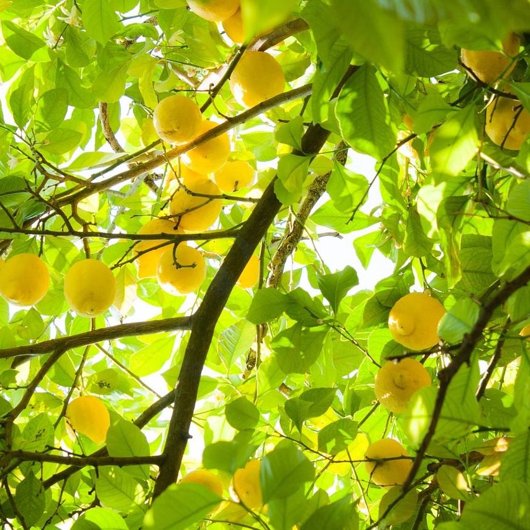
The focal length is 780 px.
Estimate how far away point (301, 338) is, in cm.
81.7
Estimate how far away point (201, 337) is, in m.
0.880
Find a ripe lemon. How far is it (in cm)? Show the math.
Location: (153, 246)
Opposite edges: (138, 277), (166, 219)
Span in pixels = sqrt((166 - 138)^2 + (277 - 219)^2) = 64 px
Physical span ≈ 8.4 cm
Distance = focal length * physical span / span in pixels = 780 * 8.4 / 64 = 102.4 cm
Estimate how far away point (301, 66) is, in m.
1.035
